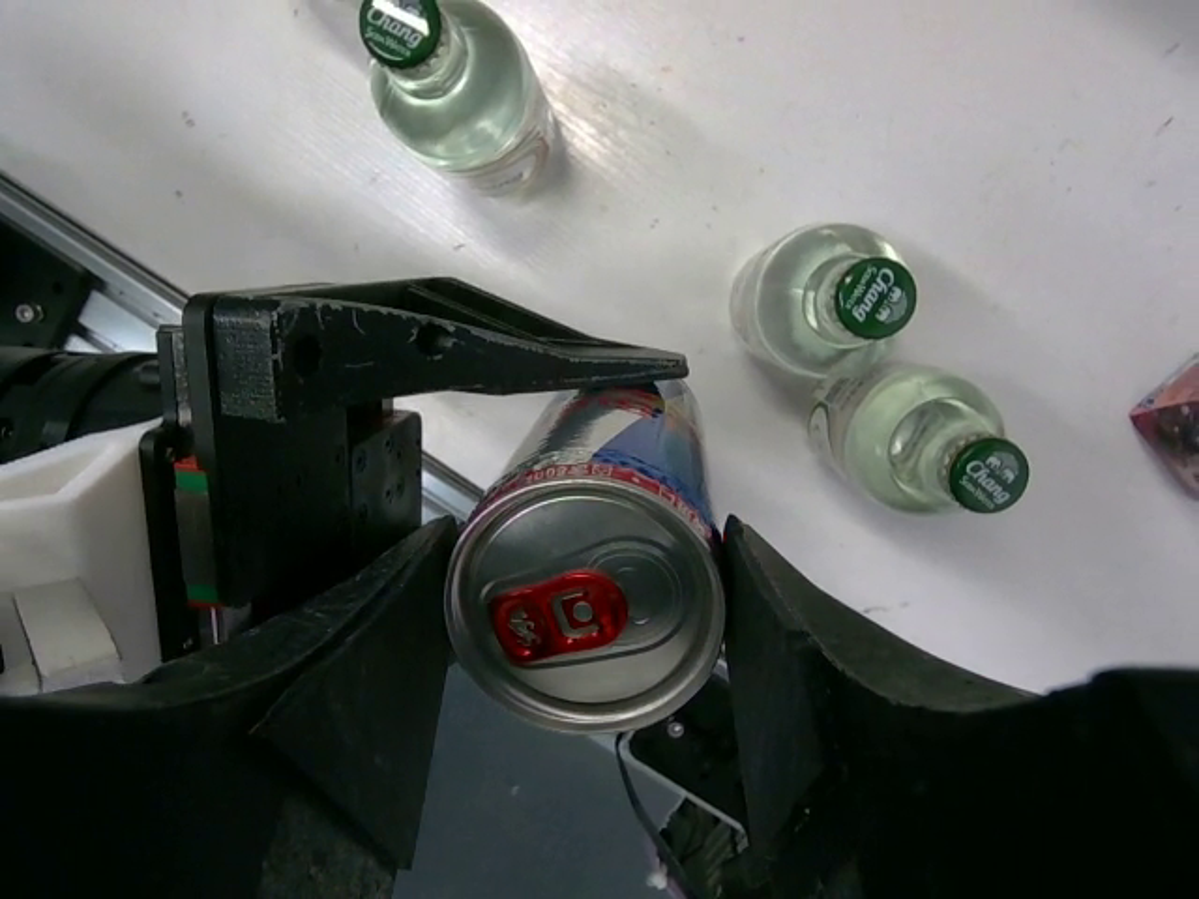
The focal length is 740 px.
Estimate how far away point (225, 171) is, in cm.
40.9
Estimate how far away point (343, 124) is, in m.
0.40
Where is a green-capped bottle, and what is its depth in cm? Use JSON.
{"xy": [909, 431], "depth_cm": 28.4}
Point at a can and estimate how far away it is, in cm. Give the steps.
Pixel: (585, 598)
Edges: (449, 579), (717, 547)
Size in the image = sqrt((717 - 449)**2 + (579 - 547)**2) = 270 px
True size ~ 4.7 cm
Distance = focal length * true size / size in the image = 740 * 4.7 / 270 = 12.9 cm
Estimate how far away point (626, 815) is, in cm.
46.7
